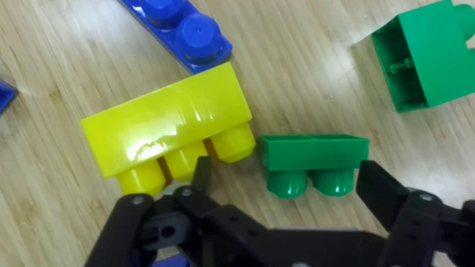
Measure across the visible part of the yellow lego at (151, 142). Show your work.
True span ≈ 9.3 cm
Opposite edges: (98, 164), (247, 106)
Span in the image = √((247 − 98)² + (164 − 106)²) = 160 px
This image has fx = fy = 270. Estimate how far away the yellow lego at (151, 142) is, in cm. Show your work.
Depth = focal length × true span ÷ span in the image = 270 × 9.3 ÷ 160 = 15.7 cm
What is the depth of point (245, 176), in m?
0.195
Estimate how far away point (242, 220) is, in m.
0.090
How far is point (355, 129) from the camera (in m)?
0.201
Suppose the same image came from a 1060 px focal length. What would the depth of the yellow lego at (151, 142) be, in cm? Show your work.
Depth = focal length × true span ÷ span in the image = 1060 × 9.3 ÷ 160 = 61.6 cm
